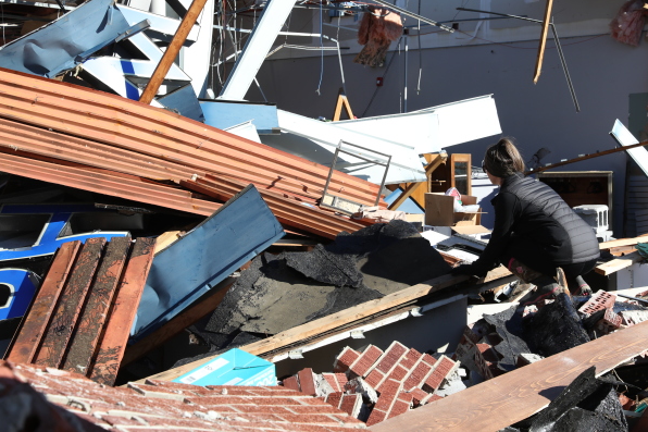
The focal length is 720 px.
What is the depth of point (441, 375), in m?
3.812
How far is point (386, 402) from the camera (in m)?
3.402
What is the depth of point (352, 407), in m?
3.381
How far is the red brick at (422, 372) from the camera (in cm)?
376.8
